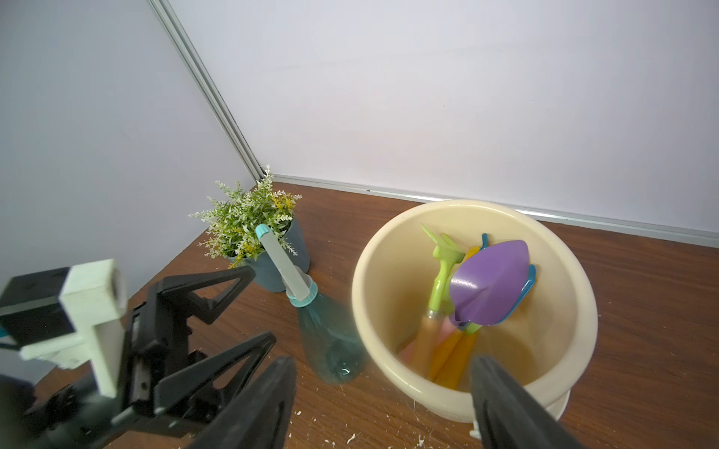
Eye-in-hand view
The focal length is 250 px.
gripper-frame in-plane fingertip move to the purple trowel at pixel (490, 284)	right: 13 cm / down: 10 cm
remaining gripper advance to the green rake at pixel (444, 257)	20 cm
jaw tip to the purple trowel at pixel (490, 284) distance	23 cm
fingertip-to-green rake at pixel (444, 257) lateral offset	right: 9 cm
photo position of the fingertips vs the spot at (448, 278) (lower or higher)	lower
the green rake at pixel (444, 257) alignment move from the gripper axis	right: 9 cm / down: 8 cm
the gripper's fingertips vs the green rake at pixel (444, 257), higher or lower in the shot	lower
